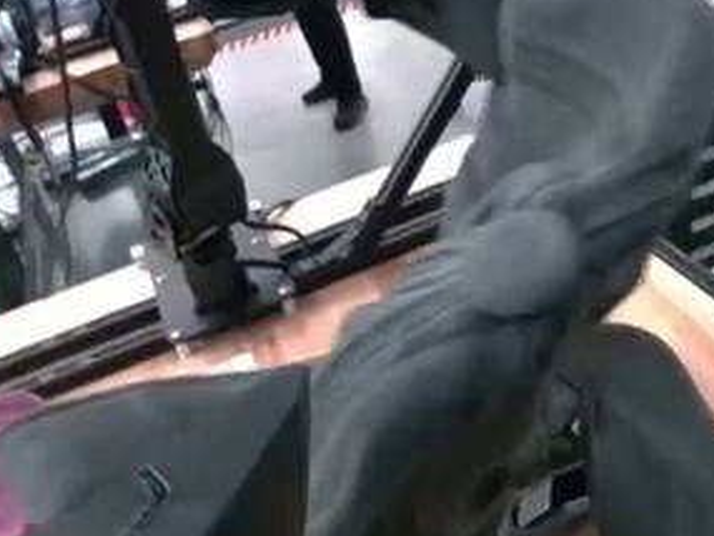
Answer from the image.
Query: Could you estimate how far the surface at [13, 254] is from the camera, in mm?
Result: 2416 mm
Query: Give the range difference of the surface at [231, 359] relative to the surface at [602, 442]. Give it in mm.
Result: 640 mm
Query: Roughly how far is the surface at [329, 326] from the surface at [159, 299] in the actual scene, in mm?
Result: 188 mm
Query: Depth of the surface at [329, 326] from the viewer, in mm?
Result: 747 mm
Query: What's the length of the vector from the surface at [13, 254] to the surface at [3, 386], in mm?
Result: 1772 mm
Query: Let me know the depth of the surface at [106, 164]. Give it in mm.
Result: 2845 mm
Query: Please give distance of the surface at [231, 359] from the surface at [106, 164]. Give it in mm.
Result: 2284 mm
